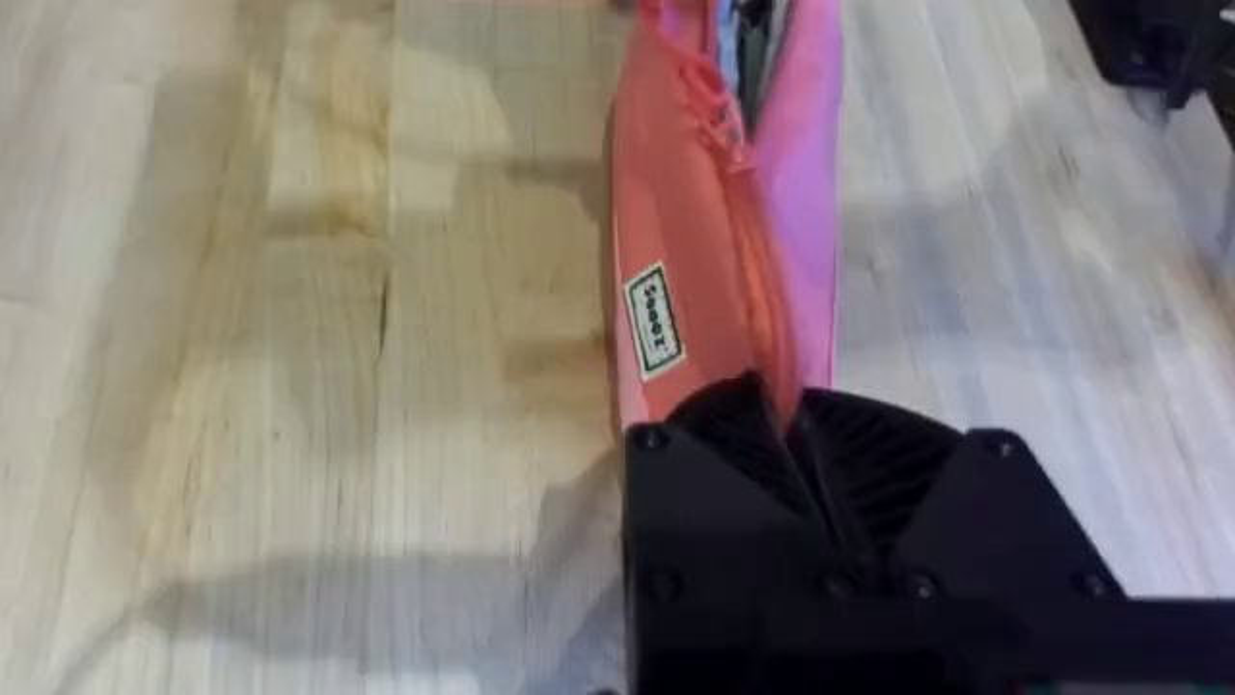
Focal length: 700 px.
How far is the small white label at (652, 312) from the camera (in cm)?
22.4
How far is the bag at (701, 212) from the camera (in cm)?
22.5
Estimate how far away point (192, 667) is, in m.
0.215
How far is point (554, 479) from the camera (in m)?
0.256
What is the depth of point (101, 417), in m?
0.238
